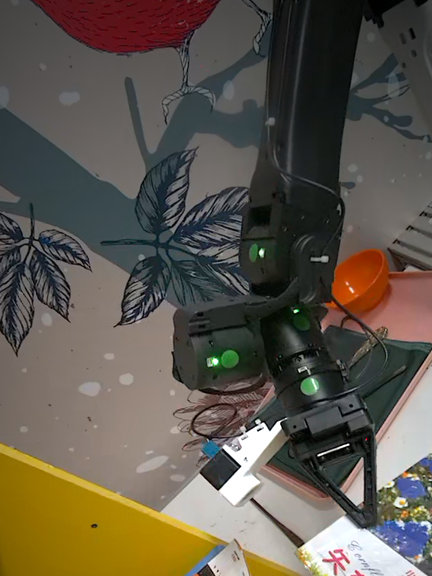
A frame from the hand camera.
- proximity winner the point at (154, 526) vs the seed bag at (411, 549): The seed bag at (411, 549)
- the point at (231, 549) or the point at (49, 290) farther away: The point at (49, 290)
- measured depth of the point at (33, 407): 817 millimetres
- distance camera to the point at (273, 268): 397 millimetres
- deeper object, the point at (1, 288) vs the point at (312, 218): The point at (1, 288)
